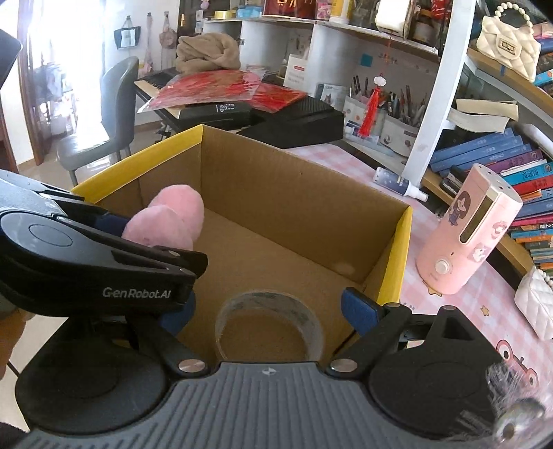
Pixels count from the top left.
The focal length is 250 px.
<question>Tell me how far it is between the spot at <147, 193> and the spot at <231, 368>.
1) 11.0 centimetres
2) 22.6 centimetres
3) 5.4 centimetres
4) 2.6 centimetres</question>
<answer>2)</answer>
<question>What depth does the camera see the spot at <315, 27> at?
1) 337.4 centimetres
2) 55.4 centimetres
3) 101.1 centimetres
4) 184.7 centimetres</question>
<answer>2)</answer>
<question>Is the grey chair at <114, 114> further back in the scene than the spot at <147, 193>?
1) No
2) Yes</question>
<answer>2)</answer>
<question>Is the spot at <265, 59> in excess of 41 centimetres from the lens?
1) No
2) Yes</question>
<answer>2)</answer>
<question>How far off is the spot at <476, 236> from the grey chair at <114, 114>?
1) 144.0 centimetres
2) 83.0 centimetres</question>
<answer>1)</answer>
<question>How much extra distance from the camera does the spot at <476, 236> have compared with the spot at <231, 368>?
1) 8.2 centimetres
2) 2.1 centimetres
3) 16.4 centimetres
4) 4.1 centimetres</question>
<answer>3)</answer>
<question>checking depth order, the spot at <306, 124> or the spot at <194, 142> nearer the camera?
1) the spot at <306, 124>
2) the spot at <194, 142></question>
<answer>2)</answer>
